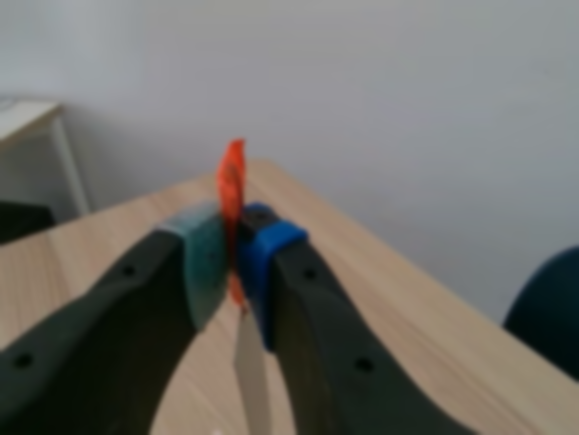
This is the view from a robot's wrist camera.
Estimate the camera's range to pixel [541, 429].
I'd say 42.6 cm.
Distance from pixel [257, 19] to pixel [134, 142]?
Around 46.7 cm, point to point.
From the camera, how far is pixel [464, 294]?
Maybe 119.0 cm.
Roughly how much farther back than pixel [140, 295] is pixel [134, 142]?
Depth difference is 107.6 cm.
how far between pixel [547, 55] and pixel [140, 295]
Somewhere around 93.4 cm.
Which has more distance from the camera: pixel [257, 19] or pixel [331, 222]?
Pixel [257, 19] is more distant.
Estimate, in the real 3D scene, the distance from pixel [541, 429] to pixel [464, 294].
It comes to 79.6 cm.
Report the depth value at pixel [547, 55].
About 81.6 cm.
